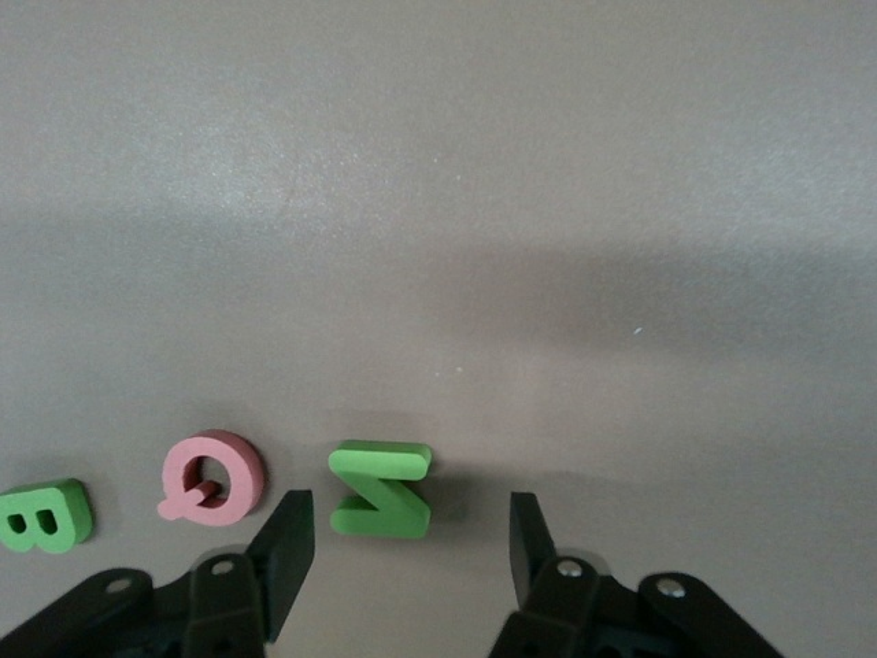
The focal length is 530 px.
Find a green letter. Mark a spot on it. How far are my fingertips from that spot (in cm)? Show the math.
Where the fingertips would meet: at (409, 535), depth ~ 16.4 cm
Green letter: at (388, 510), depth ~ 16.9 cm
Ahead = object depth - fingertip depth = 16.9 - 16.4 = 0.5 cm
Right of the fingertips ~ -0.7 cm
Down from the fingertips ~ -0.6 cm
Straight-line distance = sqrt(ahead**2 + right**2 + down**2) = sqrt(0.5**2 + (-0.7)**2 + (-0.6)**2) = 1.0 cm
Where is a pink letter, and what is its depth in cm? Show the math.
Pixel: (193, 499)
Opposite edges: (164, 470), (263, 485)
Size in pixels = sqrt((263 - 164)**2 + (485 - 470)**2) = 100 px
Actual size ~ 3.4 cm
Distance = focal length * actual size / size in pixels = 530 * 3.4 / 100 = 18.0 cm
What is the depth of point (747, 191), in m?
0.15
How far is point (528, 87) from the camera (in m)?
0.15
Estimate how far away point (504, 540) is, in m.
0.18
